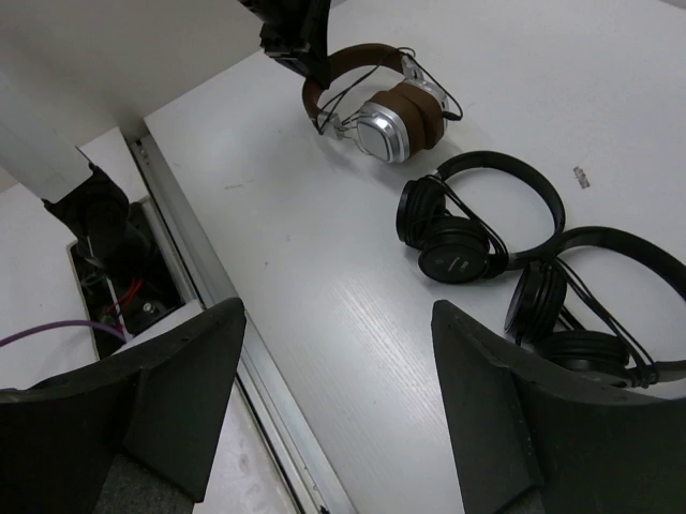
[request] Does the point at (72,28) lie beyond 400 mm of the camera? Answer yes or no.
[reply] yes
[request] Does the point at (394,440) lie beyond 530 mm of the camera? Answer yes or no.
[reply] no
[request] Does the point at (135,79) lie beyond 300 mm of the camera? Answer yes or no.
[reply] yes
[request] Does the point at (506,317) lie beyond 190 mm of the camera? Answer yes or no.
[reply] yes
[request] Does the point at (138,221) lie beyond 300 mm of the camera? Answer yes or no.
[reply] yes
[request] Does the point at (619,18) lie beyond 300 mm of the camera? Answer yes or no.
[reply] yes
